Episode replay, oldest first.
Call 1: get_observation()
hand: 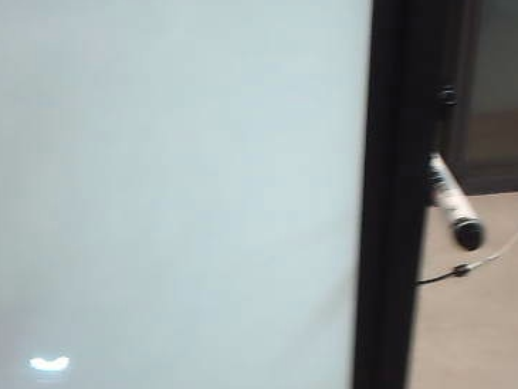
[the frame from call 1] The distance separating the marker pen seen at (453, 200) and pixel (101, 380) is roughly 0.254 metres.
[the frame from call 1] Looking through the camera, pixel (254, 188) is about 0.366 metres away.
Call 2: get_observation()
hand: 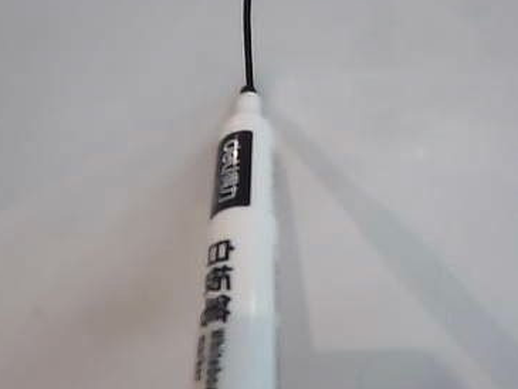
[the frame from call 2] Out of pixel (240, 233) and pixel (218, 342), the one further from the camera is pixel (240, 233).
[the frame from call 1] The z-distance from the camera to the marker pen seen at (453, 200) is 0.340 metres.
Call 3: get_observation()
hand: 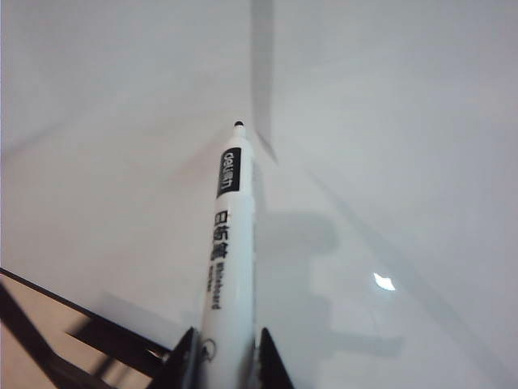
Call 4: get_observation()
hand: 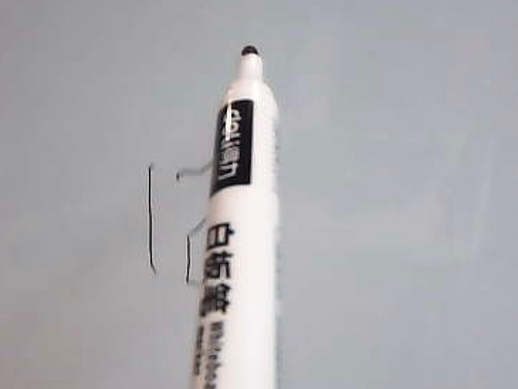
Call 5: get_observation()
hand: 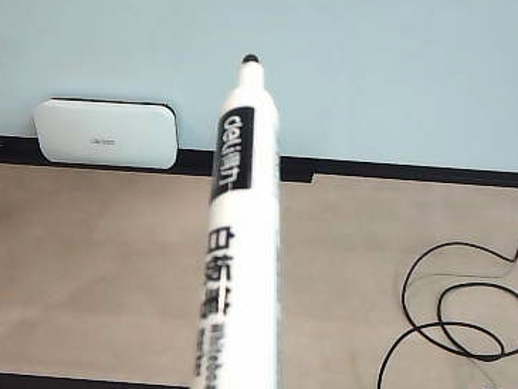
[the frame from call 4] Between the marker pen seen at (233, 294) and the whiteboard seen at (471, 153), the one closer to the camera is the marker pen.
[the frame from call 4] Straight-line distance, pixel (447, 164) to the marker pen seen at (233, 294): 0.547 metres.
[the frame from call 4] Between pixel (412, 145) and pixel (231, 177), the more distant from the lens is pixel (412, 145).
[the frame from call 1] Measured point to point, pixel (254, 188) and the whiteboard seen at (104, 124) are 0.088 metres apart.
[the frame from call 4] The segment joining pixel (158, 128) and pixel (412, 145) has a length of 0.275 metres.
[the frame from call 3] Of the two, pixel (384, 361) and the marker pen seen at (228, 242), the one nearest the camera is the marker pen seen at (228, 242).
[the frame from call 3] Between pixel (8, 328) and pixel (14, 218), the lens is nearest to pixel (14, 218).
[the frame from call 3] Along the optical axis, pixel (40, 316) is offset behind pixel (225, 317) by 0.441 metres.
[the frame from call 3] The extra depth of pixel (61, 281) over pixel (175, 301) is 0.112 metres.
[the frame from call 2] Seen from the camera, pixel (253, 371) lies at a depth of 0.115 metres.
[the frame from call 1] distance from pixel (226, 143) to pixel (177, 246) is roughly 0.072 metres
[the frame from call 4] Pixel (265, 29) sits 0.638 metres from the camera.
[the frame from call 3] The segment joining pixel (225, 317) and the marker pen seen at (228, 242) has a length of 0.028 metres.
